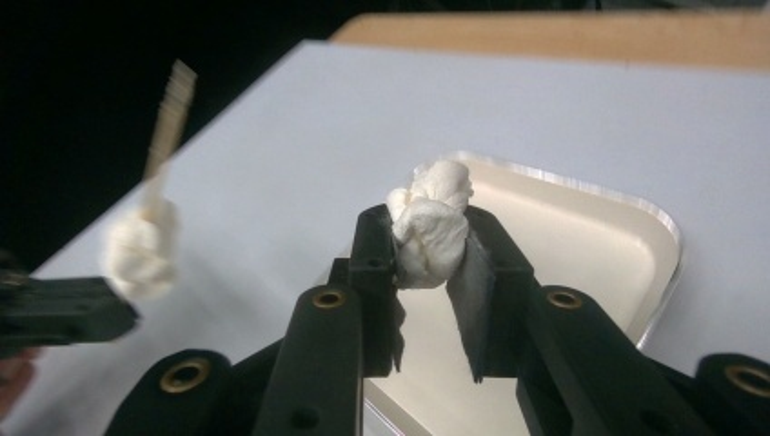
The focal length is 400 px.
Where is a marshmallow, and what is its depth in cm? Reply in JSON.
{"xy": [425, 206], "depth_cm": 9.4}
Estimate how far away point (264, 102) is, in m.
0.462
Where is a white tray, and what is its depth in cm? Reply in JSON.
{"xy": [598, 238], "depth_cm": 20.0}
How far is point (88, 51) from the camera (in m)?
0.749
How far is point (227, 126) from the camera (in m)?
0.459
